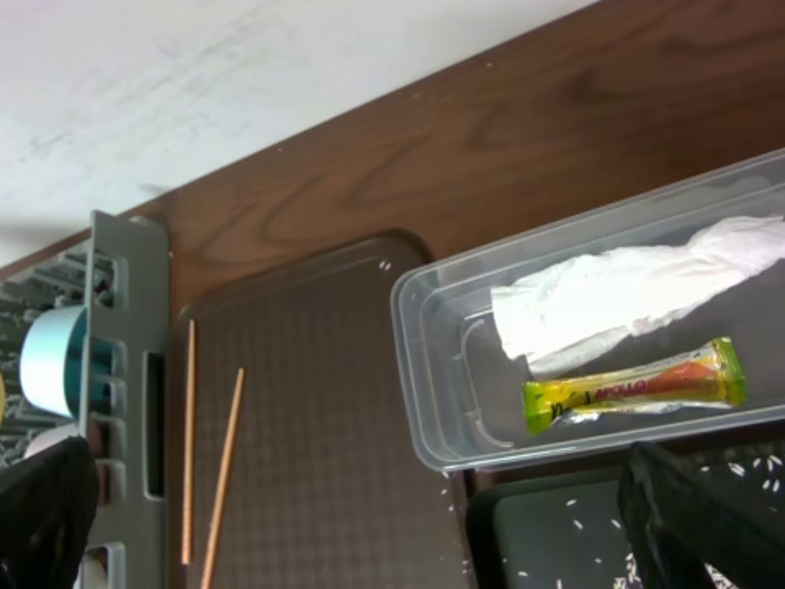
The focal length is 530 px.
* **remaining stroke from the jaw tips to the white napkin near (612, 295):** 26 cm
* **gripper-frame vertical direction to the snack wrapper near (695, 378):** Down
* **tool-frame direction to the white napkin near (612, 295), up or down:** Down
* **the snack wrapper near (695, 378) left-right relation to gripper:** Right
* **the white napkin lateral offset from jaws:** Right 18 cm
